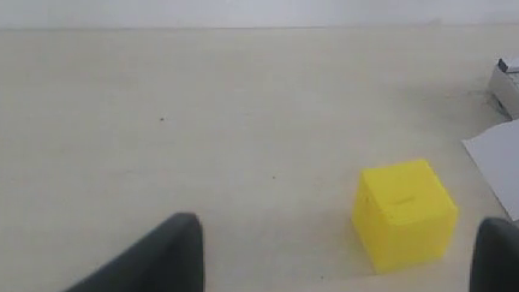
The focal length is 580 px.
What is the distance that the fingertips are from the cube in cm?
32.7
